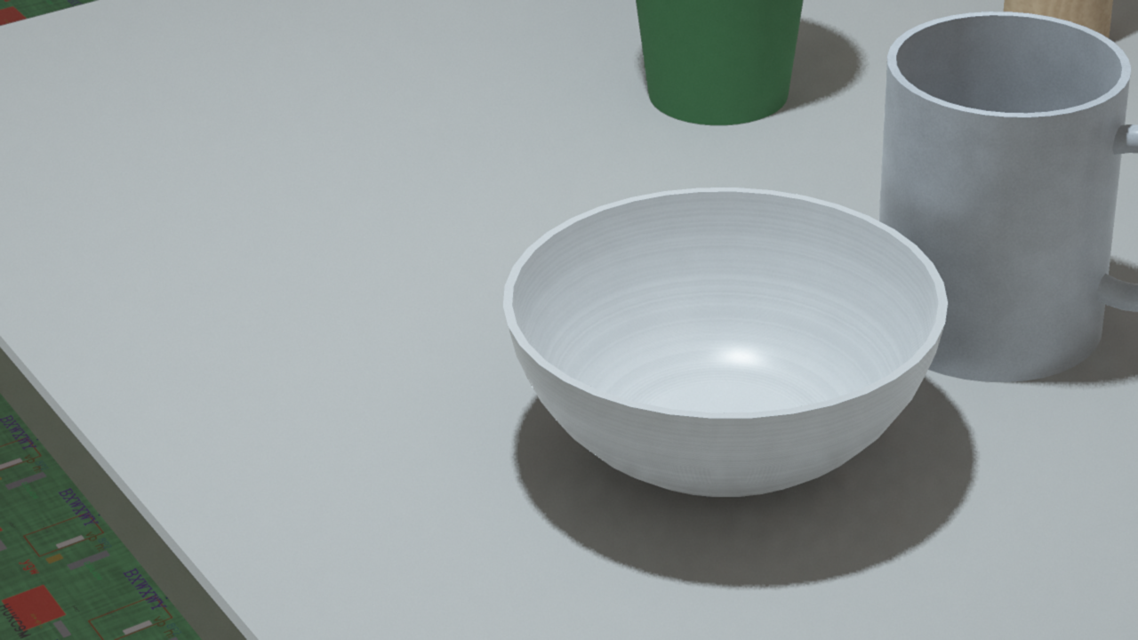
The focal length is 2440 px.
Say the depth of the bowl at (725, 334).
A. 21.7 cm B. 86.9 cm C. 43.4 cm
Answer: B
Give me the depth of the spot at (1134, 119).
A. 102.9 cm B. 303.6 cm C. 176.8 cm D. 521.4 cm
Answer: A
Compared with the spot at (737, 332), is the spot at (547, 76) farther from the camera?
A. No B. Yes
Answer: B
